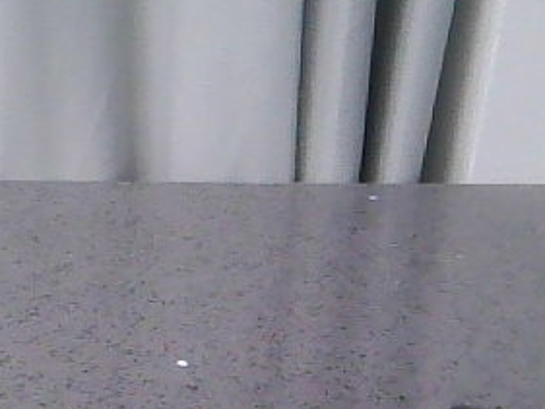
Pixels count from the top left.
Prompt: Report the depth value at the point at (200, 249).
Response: 613 millimeters

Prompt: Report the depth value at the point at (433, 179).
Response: 756 millimeters

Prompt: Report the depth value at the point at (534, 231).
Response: 676 millimeters

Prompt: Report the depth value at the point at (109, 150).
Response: 701 millimeters

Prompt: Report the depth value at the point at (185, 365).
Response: 490 millimeters

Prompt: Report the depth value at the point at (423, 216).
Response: 687 millimeters

